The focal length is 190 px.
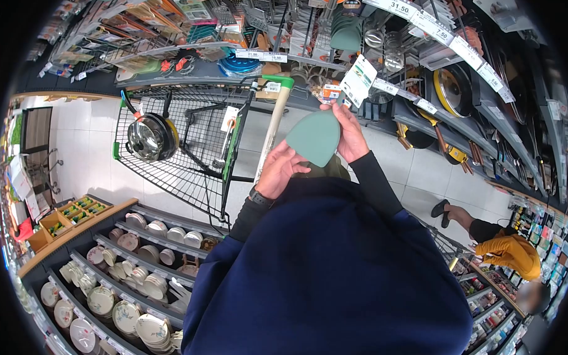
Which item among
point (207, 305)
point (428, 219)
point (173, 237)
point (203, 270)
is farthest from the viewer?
point (428, 219)

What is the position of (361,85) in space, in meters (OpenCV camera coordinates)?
(0.195, -0.239, 0.424)

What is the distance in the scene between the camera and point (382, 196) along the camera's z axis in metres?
0.36

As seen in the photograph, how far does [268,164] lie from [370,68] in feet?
1.30

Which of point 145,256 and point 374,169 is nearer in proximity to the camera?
point 374,169

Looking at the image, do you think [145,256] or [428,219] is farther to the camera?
[428,219]

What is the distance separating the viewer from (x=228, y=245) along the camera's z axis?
415 mm

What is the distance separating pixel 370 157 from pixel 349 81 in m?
0.20

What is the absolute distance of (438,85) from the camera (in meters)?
0.54

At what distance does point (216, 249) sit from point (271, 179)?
8.68 inches

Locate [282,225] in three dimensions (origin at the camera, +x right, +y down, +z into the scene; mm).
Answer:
(-3, 88, 350)

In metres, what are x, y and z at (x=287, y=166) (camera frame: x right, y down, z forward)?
(0.008, -0.025, 0.429)

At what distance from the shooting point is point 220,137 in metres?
1.05

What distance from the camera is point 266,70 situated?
0.98m

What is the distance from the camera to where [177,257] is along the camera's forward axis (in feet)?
4.03

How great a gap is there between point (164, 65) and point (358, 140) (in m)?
1.28

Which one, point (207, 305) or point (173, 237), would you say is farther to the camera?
point (173, 237)

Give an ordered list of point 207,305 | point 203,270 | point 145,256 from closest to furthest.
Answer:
1. point 207,305
2. point 203,270
3. point 145,256

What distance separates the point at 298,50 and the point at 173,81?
2.875 ft

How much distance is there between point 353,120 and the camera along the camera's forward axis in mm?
373

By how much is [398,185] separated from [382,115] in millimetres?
709

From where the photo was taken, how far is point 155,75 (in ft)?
3.14

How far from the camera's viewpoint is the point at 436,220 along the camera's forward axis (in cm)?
172.8
